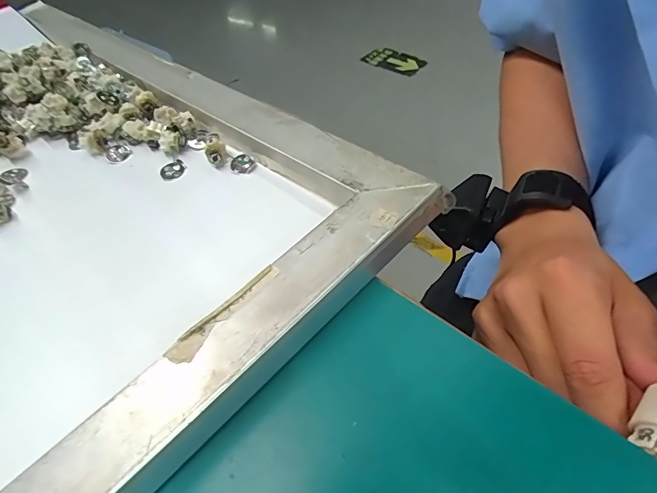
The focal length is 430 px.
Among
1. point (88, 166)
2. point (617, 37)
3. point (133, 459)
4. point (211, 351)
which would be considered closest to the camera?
point (133, 459)

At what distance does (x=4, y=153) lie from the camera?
0.29 meters

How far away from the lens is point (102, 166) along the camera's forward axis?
28.5 cm

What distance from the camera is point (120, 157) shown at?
28.7cm

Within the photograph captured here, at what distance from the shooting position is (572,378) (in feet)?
0.55

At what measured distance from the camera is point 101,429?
0.481 ft

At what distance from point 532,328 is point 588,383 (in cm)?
3.2

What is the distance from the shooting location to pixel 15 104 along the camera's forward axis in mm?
322

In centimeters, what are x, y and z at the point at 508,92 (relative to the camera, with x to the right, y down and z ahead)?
(15.1, -12.9, 36.2)

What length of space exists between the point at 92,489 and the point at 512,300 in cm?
17.8

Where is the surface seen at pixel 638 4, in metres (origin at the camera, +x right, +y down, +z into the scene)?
(0.137, -0.107, 0.191)

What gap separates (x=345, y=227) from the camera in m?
0.19

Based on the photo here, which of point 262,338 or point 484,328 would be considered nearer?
point 262,338

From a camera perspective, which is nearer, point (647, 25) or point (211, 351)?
point (211, 351)

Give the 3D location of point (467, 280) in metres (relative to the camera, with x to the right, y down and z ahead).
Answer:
(0.124, 0.030, 0.385)

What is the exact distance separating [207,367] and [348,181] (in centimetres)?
10.9

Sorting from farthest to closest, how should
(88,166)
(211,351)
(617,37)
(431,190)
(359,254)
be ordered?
(88,166) → (617,37) → (431,190) → (359,254) → (211,351)

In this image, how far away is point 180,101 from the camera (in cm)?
29.2

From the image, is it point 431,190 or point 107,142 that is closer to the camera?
point 431,190

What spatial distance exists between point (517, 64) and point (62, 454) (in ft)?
1.30

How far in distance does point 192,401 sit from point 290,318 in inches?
1.76

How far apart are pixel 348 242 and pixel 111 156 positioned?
0.19 m

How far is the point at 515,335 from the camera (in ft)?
0.66
